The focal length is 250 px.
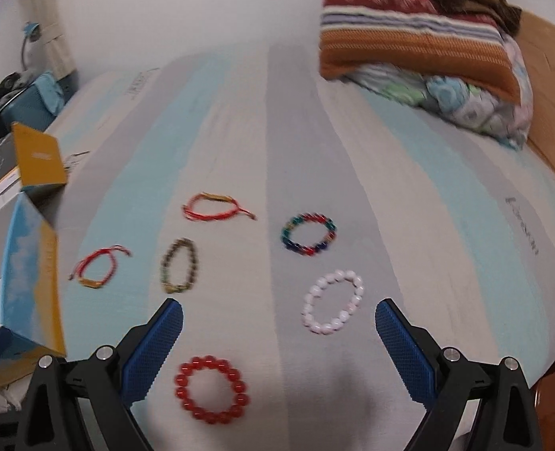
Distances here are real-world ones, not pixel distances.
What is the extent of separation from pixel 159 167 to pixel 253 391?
39.8 cm

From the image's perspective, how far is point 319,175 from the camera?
0.386 m

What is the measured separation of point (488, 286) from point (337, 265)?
9.42 inches

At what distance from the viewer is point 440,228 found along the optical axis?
0.315 m

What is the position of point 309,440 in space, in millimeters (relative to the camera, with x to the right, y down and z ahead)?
(29, 204, 166)

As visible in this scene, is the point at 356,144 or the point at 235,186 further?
the point at 356,144

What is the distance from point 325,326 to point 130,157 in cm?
49.1

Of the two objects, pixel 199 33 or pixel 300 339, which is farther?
pixel 199 33

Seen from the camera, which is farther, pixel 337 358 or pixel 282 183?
pixel 282 183

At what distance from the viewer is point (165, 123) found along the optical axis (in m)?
0.534

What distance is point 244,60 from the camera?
0.800 m

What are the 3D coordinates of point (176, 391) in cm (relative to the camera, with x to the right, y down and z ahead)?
(-10.5, 16.7, 19.2)

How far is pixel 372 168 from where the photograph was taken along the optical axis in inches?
15.85

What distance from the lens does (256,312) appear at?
24.9cm

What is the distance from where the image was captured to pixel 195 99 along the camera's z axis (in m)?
0.615

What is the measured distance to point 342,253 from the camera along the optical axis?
0.295 meters

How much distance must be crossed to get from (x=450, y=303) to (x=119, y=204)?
1.692ft

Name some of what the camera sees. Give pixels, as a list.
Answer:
- red bead bracelet (212, 390)
